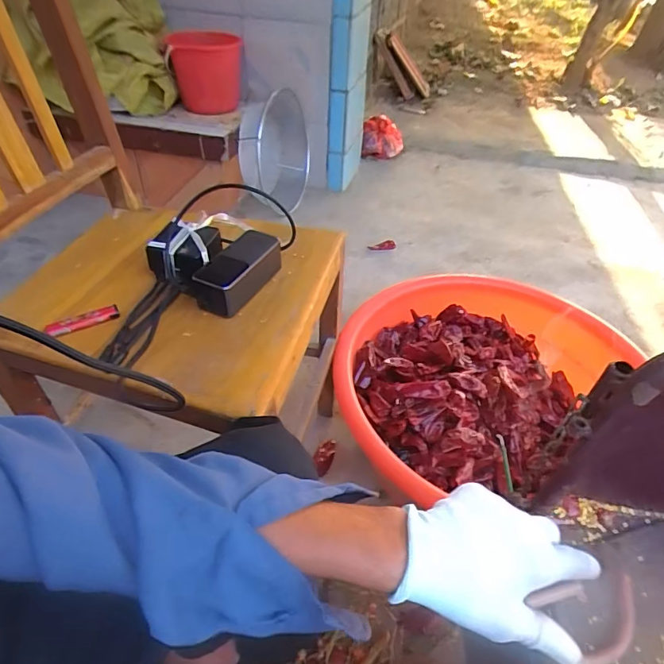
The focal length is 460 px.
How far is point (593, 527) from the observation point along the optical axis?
408 millimetres

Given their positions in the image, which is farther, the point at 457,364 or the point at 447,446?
the point at 457,364

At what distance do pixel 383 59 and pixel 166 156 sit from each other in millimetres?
1488

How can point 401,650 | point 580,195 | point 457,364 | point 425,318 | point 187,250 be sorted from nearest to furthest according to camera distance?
point 187,250
point 401,650
point 457,364
point 425,318
point 580,195

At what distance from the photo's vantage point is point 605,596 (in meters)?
0.363

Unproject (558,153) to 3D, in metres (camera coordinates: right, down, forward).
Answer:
(0.986, -0.776, 2.009)

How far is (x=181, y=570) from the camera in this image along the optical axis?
29.4 centimetres

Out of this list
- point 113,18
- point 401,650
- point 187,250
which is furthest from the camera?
point 113,18

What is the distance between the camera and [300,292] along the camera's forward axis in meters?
0.607

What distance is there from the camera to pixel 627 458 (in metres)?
0.378

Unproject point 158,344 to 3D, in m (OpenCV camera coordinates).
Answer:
(-0.200, 0.014, 0.532)

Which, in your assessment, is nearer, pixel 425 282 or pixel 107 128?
pixel 107 128

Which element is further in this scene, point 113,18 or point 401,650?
point 113,18

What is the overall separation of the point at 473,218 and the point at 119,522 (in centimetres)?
156.1

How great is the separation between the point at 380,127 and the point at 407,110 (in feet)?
1.923

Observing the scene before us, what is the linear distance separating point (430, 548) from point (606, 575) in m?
0.171

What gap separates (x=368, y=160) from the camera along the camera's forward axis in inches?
74.57

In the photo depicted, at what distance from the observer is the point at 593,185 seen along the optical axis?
1.802m

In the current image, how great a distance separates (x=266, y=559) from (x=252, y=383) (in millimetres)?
216

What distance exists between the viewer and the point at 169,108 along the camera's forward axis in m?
1.448

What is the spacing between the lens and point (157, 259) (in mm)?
619

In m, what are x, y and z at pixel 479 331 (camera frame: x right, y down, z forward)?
(0.322, -0.001, 1.009)

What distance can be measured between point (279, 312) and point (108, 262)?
27.4cm
